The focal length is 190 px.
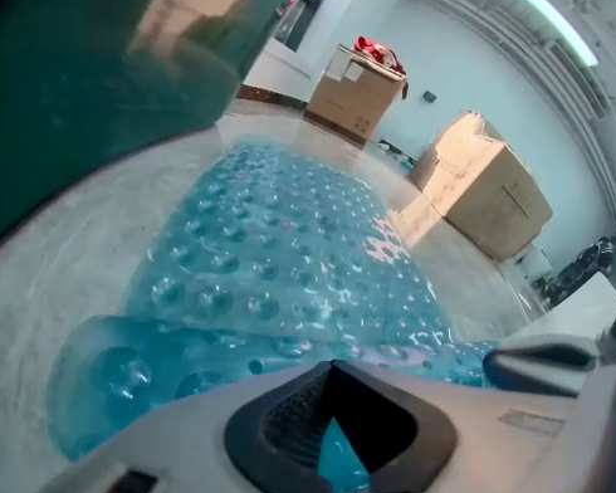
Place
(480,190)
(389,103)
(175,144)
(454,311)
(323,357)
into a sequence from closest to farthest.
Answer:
1. (323,357)
2. (454,311)
3. (175,144)
4. (480,190)
5. (389,103)

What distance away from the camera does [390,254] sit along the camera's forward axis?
1.047ft

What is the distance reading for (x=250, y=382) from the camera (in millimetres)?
75

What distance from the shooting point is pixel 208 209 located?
22.9 cm

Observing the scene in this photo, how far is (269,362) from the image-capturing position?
129mm

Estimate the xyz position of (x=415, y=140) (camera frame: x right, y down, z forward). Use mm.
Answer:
(1538, -1624, 2419)

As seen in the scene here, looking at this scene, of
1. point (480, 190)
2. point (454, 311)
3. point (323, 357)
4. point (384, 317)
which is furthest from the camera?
point (480, 190)

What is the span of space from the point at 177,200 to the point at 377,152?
1.64 meters

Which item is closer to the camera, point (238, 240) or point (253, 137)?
point (238, 240)

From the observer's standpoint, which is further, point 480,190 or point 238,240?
point 480,190

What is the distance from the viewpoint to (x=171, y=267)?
15.6 centimetres

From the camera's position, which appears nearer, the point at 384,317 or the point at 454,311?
the point at 384,317

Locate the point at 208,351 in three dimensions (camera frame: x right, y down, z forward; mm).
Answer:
(-75, 75, 120)

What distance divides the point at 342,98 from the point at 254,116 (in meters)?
0.64

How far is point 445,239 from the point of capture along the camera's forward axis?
556mm

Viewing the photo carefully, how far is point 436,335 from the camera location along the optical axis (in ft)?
0.71

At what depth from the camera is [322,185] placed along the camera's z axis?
420 millimetres

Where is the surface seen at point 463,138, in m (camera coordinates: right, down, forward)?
(0.840, -0.636, 0.808)

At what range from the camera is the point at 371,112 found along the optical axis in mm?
1037

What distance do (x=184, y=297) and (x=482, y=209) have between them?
1094 mm

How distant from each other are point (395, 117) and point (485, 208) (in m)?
2.41

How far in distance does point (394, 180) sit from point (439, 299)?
74.0 cm

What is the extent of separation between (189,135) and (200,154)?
0.11 metres
